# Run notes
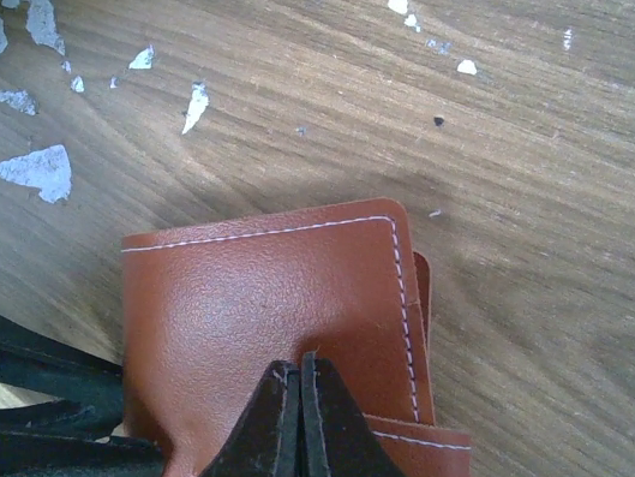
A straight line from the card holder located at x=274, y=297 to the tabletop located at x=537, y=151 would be 65 millimeters long.
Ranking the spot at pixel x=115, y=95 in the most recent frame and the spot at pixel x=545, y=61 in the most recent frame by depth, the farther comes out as the spot at pixel x=115, y=95 in the most recent frame.
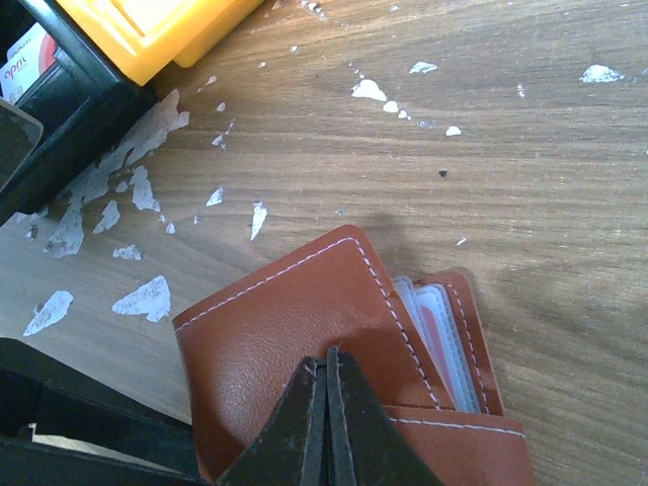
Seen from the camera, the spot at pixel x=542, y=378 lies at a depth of 92 millimeters.
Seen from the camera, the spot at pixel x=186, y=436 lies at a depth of 108 millimeters.
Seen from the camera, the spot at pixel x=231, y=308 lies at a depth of 109 millimeters.
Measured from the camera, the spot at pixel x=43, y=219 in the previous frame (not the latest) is 145 millimeters away.
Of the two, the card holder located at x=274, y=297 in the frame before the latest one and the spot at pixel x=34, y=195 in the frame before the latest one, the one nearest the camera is the card holder located at x=274, y=297 in the frame before the latest one.
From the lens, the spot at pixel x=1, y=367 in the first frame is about 105 millimeters away.
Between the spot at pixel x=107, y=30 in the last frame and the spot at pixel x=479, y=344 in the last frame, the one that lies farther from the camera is the spot at pixel x=107, y=30 in the last frame.
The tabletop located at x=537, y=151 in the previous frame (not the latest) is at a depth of 103 millimeters.
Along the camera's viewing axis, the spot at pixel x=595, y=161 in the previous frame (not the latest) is 100 millimeters out.
